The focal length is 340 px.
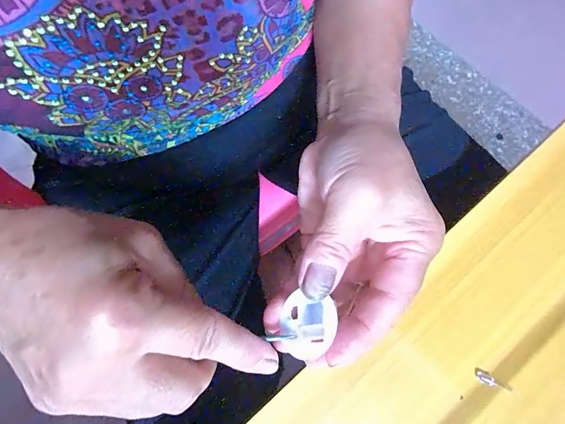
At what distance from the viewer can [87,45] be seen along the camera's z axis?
0.155 m

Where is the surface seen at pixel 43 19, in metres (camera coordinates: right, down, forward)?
(-0.098, -0.079, 0.144)

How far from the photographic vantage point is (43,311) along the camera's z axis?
0.410 feet

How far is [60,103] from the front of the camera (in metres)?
0.169

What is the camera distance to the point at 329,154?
0.555ft

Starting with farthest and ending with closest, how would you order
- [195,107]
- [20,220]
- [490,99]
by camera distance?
[490,99] → [195,107] → [20,220]

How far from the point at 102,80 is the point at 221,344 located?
0.136m

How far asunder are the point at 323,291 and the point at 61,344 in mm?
102

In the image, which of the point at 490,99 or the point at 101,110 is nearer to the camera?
the point at 101,110

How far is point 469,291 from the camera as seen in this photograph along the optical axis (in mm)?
228

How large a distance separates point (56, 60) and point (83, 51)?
0.012 meters

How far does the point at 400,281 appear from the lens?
0.514 feet

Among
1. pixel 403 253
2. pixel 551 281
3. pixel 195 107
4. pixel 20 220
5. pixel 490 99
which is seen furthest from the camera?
pixel 490 99

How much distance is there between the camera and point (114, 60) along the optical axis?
0.533 ft

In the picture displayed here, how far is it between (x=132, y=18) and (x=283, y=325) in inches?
6.25

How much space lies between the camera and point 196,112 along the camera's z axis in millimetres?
200

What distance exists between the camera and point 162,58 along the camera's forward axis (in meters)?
0.168

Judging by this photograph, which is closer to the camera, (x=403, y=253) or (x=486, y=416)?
(x=403, y=253)

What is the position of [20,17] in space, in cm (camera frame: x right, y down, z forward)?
(-10.5, -7.8, 14.1)

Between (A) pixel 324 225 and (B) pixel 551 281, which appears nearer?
(A) pixel 324 225

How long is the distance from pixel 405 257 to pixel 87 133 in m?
0.179

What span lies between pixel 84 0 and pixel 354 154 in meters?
0.131

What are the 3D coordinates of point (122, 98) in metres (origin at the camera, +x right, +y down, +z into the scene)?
(-0.080, -0.057, 0.175)
